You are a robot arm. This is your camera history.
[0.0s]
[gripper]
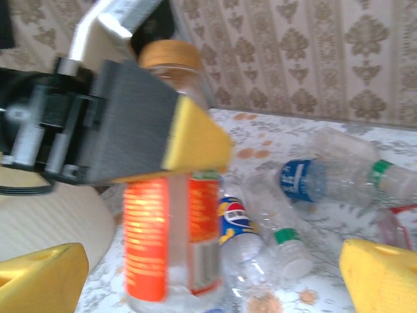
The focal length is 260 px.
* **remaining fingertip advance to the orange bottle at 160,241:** 3 centimeters.
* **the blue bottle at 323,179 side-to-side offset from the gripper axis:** 16 centimeters to the right.
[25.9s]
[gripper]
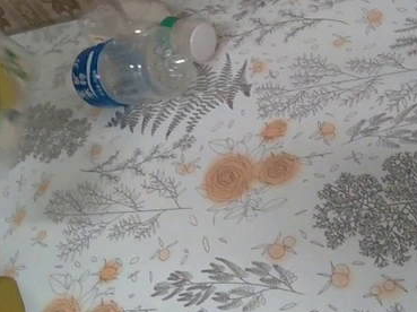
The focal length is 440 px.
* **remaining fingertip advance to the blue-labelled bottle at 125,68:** 31 centimeters.
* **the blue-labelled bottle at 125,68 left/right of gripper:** Left.
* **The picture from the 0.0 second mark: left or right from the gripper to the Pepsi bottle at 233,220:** Right.
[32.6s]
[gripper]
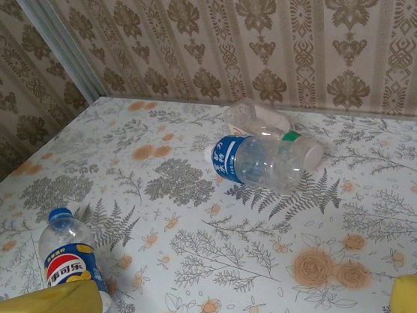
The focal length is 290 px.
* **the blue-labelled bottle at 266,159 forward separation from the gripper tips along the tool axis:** 27 centimeters.
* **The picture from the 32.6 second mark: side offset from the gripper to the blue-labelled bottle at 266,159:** 3 centimeters to the right.
